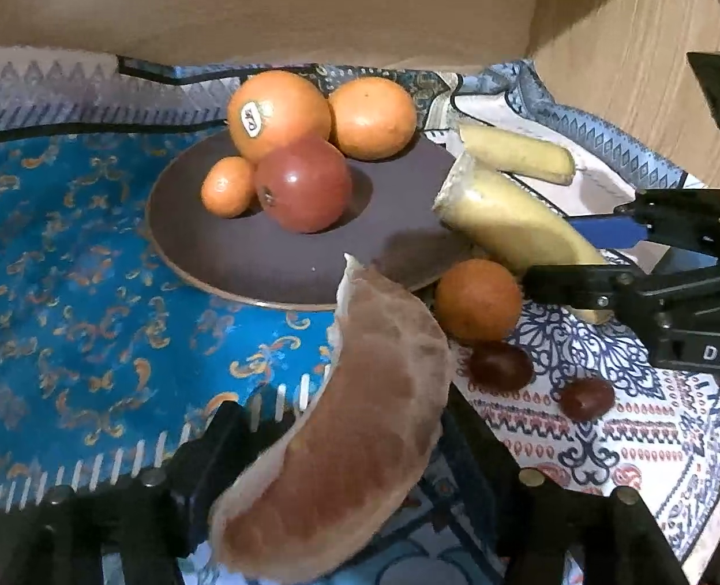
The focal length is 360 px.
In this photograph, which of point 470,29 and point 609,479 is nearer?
point 609,479

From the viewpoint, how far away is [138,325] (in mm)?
145

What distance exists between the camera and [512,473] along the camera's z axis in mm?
73

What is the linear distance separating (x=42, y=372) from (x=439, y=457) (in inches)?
7.35

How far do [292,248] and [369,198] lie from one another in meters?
0.063

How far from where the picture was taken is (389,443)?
91mm

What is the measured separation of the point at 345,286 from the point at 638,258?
8.55 inches

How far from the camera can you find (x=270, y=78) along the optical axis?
176 millimetres

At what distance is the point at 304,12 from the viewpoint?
0.254 m

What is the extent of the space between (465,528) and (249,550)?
7.3 cm

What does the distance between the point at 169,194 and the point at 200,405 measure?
12.7 centimetres

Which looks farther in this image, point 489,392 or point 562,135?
point 562,135

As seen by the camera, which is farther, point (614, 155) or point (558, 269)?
point (614, 155)

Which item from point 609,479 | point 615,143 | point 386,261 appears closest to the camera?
point 609,479

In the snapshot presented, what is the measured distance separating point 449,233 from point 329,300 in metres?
0.079

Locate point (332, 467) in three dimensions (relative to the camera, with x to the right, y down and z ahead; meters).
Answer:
(-0.007, 0.043, 0.081)

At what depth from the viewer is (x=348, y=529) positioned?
0.073 meters

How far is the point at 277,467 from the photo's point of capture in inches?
2.98

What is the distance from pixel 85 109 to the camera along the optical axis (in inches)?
5.83

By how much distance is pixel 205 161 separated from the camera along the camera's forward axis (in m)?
0.210

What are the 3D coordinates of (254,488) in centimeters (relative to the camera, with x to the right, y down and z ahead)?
(-2.4, 4.5, 7.0)

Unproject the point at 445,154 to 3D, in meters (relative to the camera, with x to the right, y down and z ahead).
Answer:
(0.059, -0.095, 0.227)

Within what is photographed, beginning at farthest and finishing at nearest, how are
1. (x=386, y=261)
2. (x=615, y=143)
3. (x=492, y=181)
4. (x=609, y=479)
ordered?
(x=615, y=143)
(x=386, y=261)
(x=492, y=181)
(x=609, y=479)
